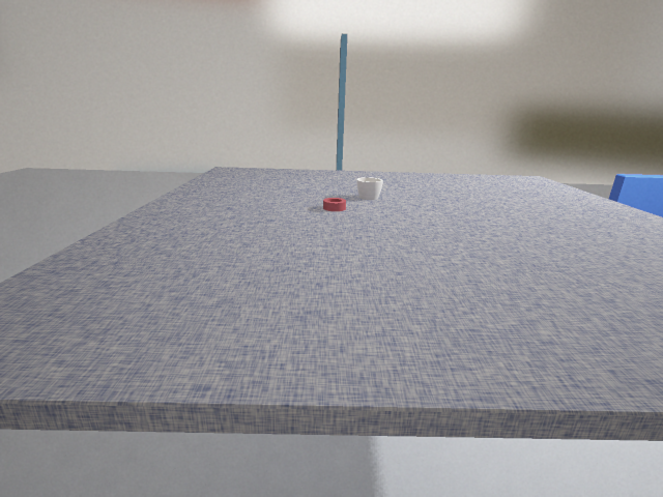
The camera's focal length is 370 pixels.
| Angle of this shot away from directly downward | 69 degrees |
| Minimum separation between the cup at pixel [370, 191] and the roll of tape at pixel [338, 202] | 8.8 cm |
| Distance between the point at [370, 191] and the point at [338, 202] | 12.9 cm |
